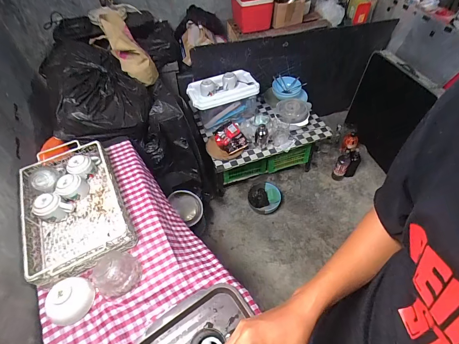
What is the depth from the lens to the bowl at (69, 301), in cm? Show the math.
Edges: (44, 301), (94, 300)
Actual span parallel to the image plane ≈ 12.3 cm
Apparent span = √((94 − 44)² + (301 − 300)²) = 50 px
Focal length ≈ 260 px
Distance = focal length × actual span / apparent span = 260 × 12.3 / 50 = 64.0 cm
